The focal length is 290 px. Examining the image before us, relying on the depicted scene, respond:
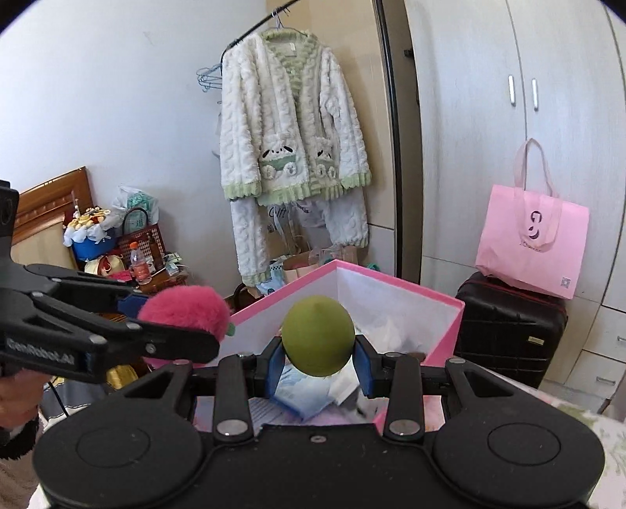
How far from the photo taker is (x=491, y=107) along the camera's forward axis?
636mm

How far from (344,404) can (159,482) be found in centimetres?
28.2

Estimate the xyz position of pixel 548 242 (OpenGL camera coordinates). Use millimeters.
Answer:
(614, 93, -592)

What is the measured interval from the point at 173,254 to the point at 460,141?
124.0 centimetres

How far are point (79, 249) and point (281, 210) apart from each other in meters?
1.041

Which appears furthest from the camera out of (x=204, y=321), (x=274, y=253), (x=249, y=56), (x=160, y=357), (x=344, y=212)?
(x=274, y=253)

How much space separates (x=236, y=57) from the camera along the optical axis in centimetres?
72.4

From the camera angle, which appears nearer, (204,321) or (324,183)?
(204,321)

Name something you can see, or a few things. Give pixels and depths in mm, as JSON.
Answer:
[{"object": "pink storage box", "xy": [395, 292], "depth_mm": 374}, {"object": "smooth green plush", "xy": [318, 335], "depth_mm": 126}]

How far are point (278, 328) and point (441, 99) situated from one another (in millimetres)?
838

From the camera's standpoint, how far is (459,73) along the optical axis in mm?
645

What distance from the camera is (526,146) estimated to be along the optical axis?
61.7cm

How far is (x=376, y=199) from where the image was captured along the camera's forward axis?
46.88 inches

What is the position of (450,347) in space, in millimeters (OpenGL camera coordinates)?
(153, -81, -305)

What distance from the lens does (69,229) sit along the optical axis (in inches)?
33.22

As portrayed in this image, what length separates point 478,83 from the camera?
62.5 centimetres

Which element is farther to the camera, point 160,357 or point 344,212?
point 344,212

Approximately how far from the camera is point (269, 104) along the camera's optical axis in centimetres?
82.4
